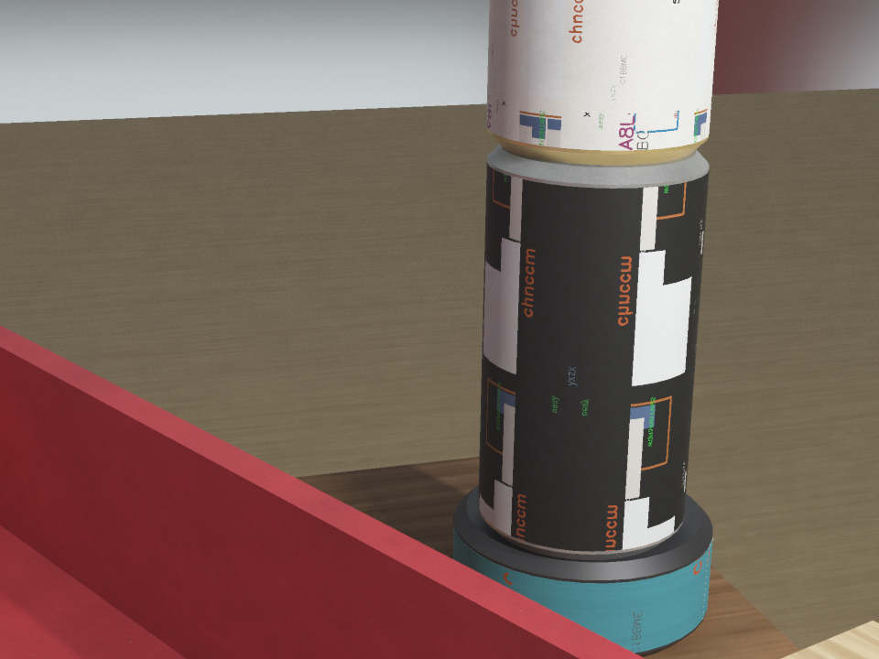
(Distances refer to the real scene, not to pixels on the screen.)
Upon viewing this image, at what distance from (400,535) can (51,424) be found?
168 mm

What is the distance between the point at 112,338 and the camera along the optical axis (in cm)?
270.5

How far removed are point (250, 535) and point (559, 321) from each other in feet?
0.351

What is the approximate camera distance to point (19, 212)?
3.570 m

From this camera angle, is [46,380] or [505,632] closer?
[505,632]

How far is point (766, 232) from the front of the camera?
349.5cm

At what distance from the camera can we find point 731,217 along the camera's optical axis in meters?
3.633

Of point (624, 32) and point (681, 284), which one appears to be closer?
point (624, 32)

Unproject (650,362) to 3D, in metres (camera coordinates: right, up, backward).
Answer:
(0.062, -0.010, -0.441)

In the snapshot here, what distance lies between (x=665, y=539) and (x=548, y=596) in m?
0.040

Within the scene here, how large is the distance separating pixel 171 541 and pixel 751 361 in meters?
2.266

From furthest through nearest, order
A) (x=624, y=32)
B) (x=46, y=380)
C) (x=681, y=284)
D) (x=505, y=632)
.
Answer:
1. (x=46, y=380)
2. (x=681, y=284)
3. (x=624, y=32)
4. (x=505, y=632)

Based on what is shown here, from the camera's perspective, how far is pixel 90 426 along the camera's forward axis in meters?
0.481

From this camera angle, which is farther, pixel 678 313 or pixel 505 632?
pixel 678 313

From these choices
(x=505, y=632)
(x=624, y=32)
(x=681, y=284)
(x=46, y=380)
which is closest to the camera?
(x=505, y=632)

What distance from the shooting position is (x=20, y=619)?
1.595 feet

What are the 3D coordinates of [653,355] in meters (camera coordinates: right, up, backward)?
(0.062, -0.008, -0.440)

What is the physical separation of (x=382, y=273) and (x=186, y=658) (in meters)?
2.674

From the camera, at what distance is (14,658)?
1.519 ft

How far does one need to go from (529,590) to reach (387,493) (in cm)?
13.6

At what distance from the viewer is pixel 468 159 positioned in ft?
13.866

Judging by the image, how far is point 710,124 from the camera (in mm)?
4792

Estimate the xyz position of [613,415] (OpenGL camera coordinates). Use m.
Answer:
(0.051, -0.025, -0.442)
